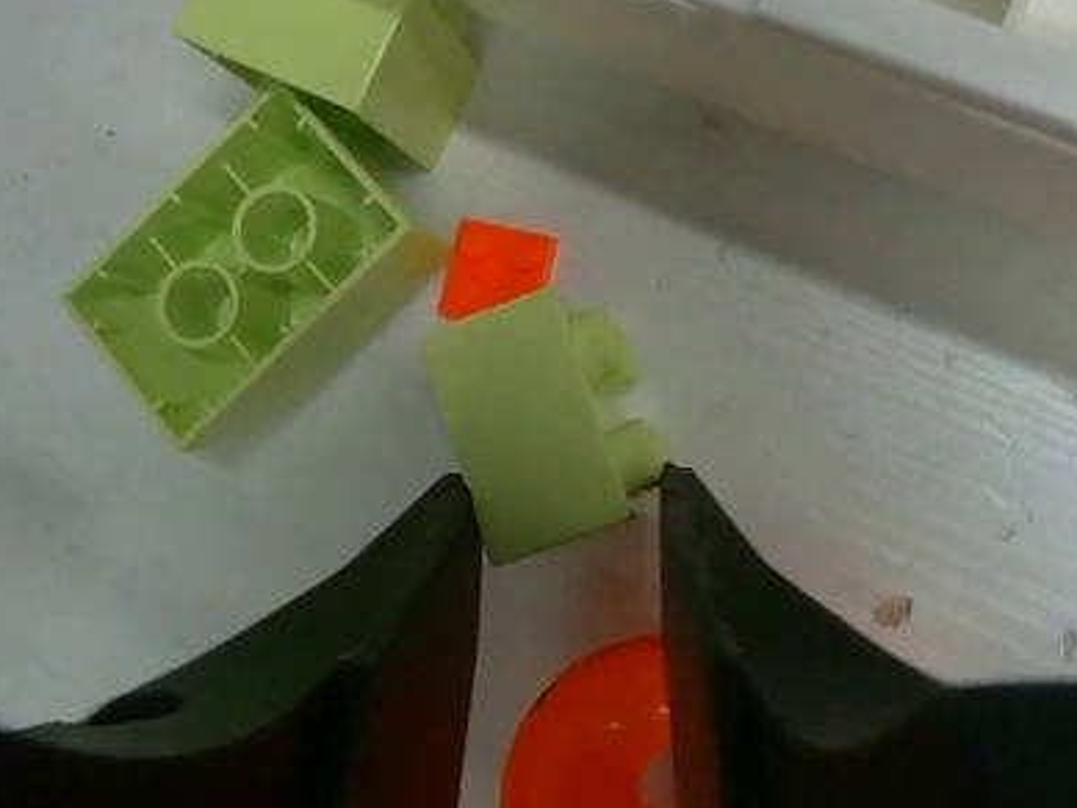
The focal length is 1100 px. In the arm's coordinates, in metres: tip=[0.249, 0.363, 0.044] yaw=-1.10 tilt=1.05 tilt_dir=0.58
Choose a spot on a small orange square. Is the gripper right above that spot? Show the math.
Small orange square: at (502, 264)
Going straight down, the gripper lands at: (570, 495)
Gap right in the image ≈ -0.014 m
Gap up in the image ≈ 0.037 m
Image right, in the arm's axes = (cos(yaw), sin(yaw)) = (cos(-1.10), sin(-1.10)) = (0.454, -0.891)
Image up, in the arm's axes = (-sin(yaw), cos(yaw)) = (0.891, 0.454)
Move = gap right × image right + gap up × image up = -0.014 × (0.454, -0.891) + 0.037 × (0.891, 0.454) = (0.027, 0.029) m
New position = tip + move = (0.249, 0.363) + (0.027, 0.029) = (0.276, 0.392) m
Length of the move = √(0.027² + 0.029²) = 0.040 m
Lined up (within 0.02 m)? 0.040 ≥ 0.02, so no
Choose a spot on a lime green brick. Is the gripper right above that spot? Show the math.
Lime green brick: at (527, 372)
Going straight down, the gripper lands at: (570, 495)
Gap right in the image ≈ -0.003 m
Gap up in the image ≈ 0.015 m
Image right, in the arm's axes = (cos(yaw), sin(yaw)) = (cos(-1.10), sin(-1.10)) = (0.454, -0.891)
Image up, in the arm's axes = (-sin(yaw), cos(yaw)) = (0.891, 0.454)
Move = gap right × image right + gap up × image up = -0.003 × (0.454, -0.891) + 0.015 × (0.891, 0.454) = (0.012, 0.009) m
New position = tip + move = (0.249, 0.363) + (0.012, 0.009) = (0.261, 0.372) m
Length of the move = √(0.012² + 0.009²) = 0.015 m
Lined up (within 0.02 m)? 0.015 < 0.02, so yes
